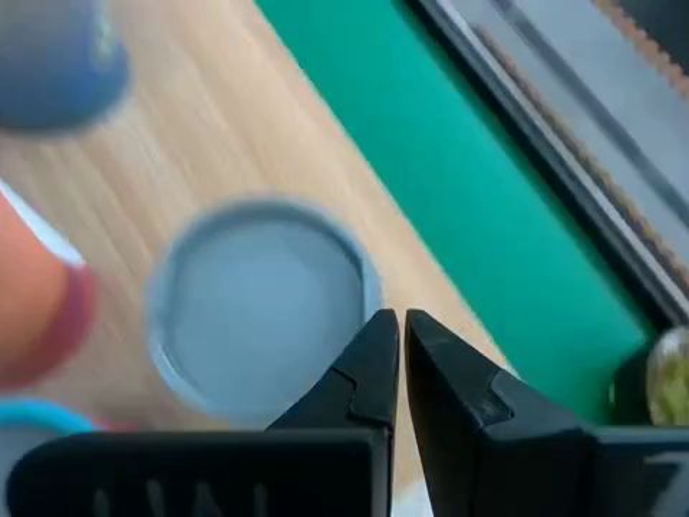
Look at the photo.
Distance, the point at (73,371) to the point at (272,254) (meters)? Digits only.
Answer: 0.083
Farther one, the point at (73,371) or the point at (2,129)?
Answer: point at (2,129)
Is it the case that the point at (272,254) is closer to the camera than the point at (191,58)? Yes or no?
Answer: Yes
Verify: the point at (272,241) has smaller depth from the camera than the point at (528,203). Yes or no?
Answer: Yes
